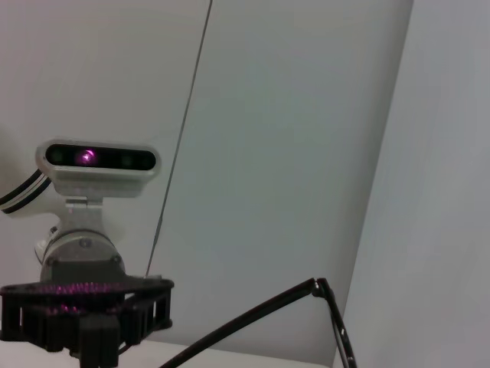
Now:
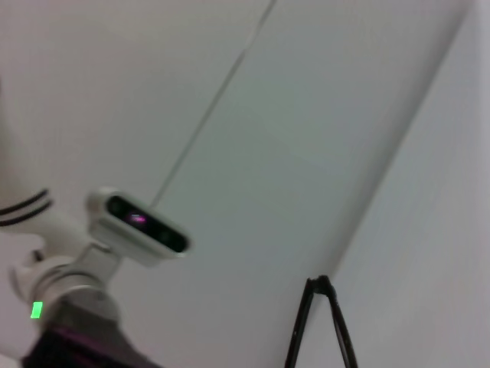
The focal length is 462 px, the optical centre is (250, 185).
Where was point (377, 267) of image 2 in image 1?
[419, 156]
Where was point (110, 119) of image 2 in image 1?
[109, 79]
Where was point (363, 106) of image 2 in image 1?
out of view
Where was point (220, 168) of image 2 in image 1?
[232, 100]
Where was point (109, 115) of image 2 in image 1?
[107, 76]
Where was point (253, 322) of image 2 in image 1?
[307, 242]
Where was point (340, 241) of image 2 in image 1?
[374, 141]
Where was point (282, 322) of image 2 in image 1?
[335, 235]
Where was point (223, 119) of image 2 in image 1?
[222, 47]
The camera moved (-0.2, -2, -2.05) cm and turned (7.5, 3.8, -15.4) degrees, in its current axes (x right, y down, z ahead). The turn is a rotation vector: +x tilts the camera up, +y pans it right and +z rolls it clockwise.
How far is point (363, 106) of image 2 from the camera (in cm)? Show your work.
Same point in image 1: out of view, so can't triangulate
Depth ~ 82.3 cm
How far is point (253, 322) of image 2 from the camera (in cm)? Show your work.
Same point in image 1: (307, 242)
Lens distortion: small
With the camera's turn undone = (307, 242) rotated by (-7.5, -3.8, 15.4) degrees = (252, 313)
Parallax in y = 313 - 322 = -9 px, too small to triangulate
Depth ~ 85.3 cm
